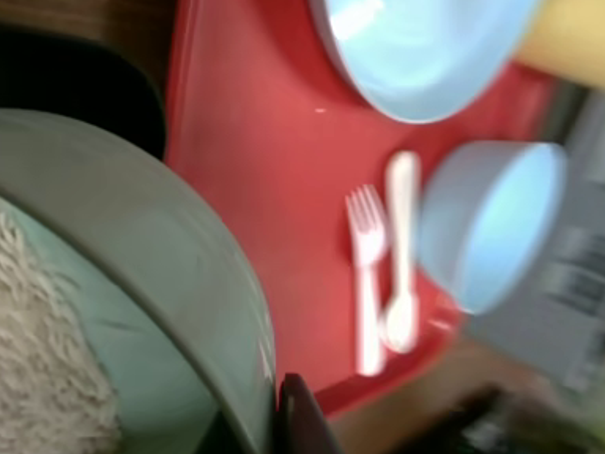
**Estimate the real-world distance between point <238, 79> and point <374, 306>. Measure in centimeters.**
Approx. 19.2 cm

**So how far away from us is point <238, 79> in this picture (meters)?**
Approx. 0.202 m

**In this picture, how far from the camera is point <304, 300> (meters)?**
Approx. 0.295 m

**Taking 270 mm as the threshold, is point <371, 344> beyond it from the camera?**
Yes

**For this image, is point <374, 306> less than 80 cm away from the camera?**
Yes

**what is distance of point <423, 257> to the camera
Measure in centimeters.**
Approx. 33.1 cm

